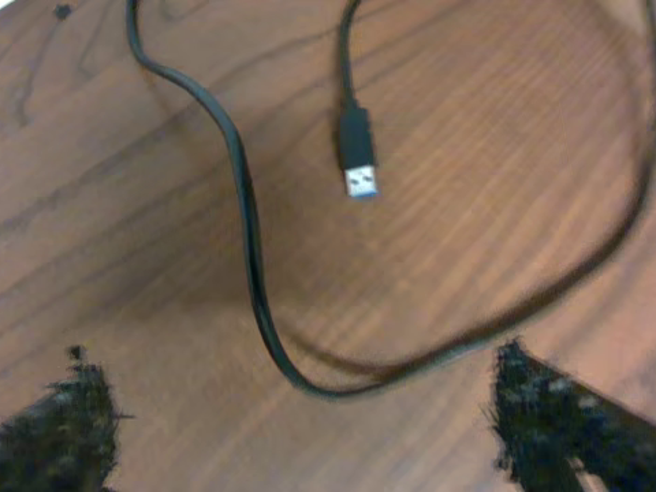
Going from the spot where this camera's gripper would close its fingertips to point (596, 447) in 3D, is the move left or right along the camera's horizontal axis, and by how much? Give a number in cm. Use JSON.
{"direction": "right", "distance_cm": 4.8}

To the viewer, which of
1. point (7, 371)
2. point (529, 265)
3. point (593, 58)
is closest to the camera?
point (7, 371)

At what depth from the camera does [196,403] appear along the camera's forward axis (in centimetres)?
17.4

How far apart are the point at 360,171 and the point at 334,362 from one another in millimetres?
86

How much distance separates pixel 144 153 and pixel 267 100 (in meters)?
0.07

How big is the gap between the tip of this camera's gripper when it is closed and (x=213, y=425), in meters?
0.10

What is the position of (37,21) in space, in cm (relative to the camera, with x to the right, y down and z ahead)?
(-14.8, -11.5, 21.2)

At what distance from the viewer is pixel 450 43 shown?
0.24 metres

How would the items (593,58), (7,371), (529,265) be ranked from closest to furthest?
(7,371) < (529,265) < (593,58)

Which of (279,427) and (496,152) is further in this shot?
(496,152)

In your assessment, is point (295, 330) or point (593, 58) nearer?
point (295, 330)

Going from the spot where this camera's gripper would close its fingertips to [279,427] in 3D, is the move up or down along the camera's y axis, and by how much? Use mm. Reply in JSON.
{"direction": "down", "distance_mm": 38}

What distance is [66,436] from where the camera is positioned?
0.07 meters

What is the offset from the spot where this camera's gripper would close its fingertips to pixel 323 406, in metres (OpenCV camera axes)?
(0.006, 0.031, 0.086)

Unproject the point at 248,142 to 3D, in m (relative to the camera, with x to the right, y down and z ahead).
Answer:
(-0.038, -0.049, 0.208)

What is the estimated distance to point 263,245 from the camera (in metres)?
0.20

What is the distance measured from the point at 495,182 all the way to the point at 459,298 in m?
0.06

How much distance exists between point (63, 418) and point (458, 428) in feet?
0.51

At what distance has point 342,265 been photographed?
198 mm

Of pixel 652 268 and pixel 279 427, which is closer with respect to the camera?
pixel 279 427

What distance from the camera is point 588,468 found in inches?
2.54

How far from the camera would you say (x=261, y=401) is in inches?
7.00

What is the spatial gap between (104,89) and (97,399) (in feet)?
0.57

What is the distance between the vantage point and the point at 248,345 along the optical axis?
18.3 centimetres

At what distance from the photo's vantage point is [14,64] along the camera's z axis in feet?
0.67

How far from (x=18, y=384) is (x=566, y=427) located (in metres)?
0.19

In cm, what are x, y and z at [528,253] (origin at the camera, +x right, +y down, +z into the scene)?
(9.1, 0.3, 21.0)
